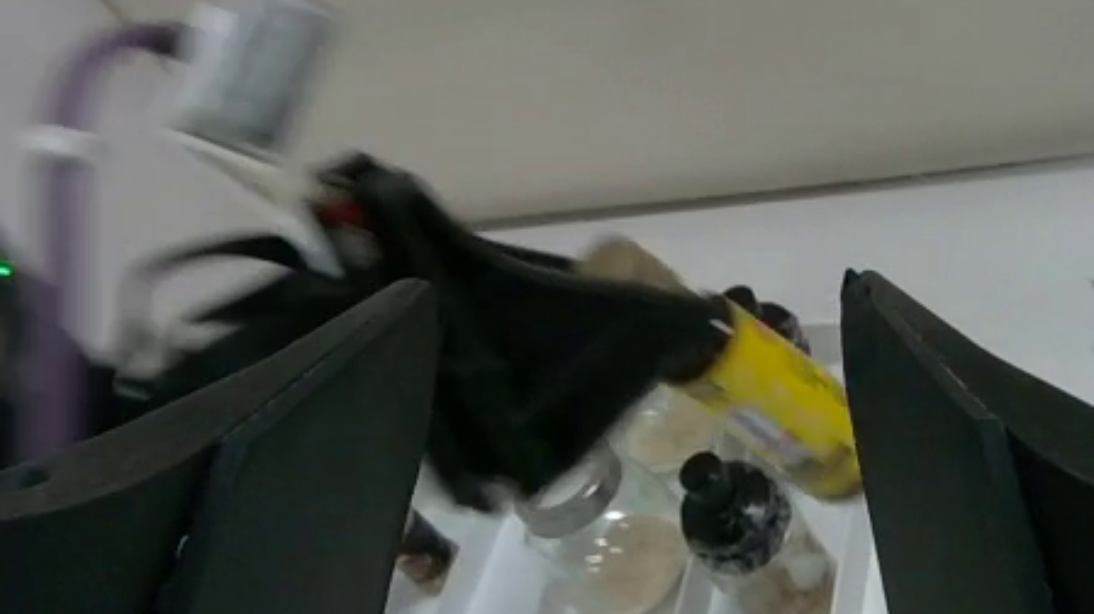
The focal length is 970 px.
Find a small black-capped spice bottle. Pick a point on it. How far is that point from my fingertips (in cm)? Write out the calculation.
Where the fingertips would meet: pixel (638, 295), depth ≈ 14.9 cm
Small black-capped spice bottle: pixel (746, 529), depth ≈ 50.3 cm
Ahead = object depth − fingertip depth = 50.3 − 14.9 = 35.4 cm
Right of the fingertips ≈ 4.4 cm
Down from the fingertips ≈ 16.9 cm
Distance = √(ahead² + right² + down²) = √(35.4² + 4.4² + 16.9²) = 39.5 cm
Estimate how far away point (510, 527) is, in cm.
70.4
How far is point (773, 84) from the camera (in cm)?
80.2
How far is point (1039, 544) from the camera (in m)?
0.069
